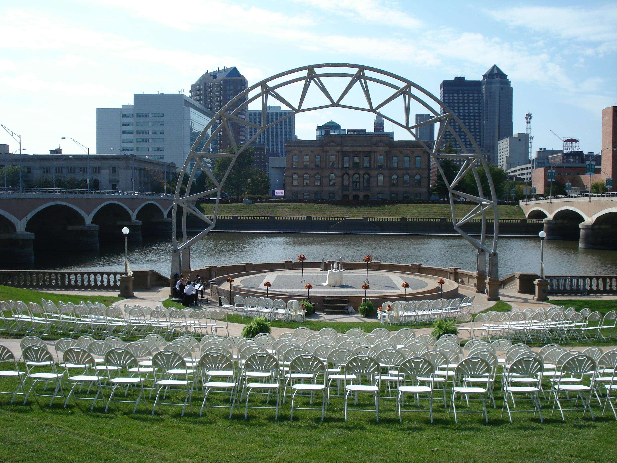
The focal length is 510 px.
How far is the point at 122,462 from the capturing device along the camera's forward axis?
575 centimetres

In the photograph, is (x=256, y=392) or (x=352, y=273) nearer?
(x=256, y=392)

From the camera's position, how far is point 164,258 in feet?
172

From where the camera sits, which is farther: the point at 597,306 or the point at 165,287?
the point at 165,287

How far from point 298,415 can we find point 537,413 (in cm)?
380

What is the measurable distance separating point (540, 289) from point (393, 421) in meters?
18.1

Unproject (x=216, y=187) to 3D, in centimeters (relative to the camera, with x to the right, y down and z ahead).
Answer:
(-454, -219, 2509)

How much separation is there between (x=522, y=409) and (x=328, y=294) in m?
15.0

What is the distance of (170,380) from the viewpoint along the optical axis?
8.72 m

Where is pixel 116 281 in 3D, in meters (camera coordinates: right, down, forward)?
(-9.56, 2.47, 25.28)

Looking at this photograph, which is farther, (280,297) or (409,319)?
(280,297)

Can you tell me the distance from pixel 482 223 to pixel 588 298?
6.00 m

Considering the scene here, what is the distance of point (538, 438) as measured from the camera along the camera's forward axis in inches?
266

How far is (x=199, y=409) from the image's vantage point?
8.11 metres

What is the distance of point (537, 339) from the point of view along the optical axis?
15.4 meters

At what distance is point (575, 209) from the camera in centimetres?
7112

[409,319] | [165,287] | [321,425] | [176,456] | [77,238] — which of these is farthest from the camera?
[77,238]

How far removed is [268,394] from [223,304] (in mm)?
14220

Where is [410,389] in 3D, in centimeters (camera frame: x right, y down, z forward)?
(160, 247, 794)

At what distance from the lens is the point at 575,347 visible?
13180mm

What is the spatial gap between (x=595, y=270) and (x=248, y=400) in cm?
4529

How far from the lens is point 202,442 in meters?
6.50

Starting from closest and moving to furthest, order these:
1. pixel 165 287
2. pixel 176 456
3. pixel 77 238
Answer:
pixel 176 456
pixel 165 287
pixel 77 238
